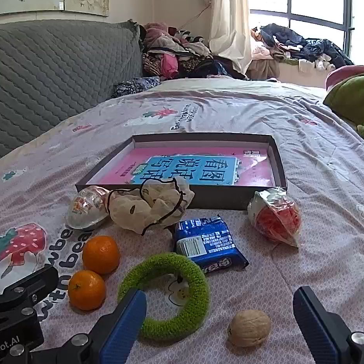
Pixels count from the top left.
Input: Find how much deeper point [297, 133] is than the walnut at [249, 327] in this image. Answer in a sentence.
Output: The front-to-back separation from the walnut at [249, 327] back to point [297, 133] is 404 mm.
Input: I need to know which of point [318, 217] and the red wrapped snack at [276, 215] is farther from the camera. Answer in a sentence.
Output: Between point [318, 217] and the red wrapped snack at [276, 215], the one lying at greater depth is point [318, 217].
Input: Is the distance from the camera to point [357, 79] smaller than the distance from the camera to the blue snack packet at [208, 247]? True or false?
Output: false
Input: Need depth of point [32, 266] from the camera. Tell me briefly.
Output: The camera sees point [32, 266] at a depth of 238 mm.
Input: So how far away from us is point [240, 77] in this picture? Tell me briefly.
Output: The camera sees point [240, 77] at a depth of 2200 mm.
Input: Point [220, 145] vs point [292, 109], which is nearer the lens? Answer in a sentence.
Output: Comparing how far point [220, 145] and point [292, 109] are from the camera, the nearer is point [220, 145].
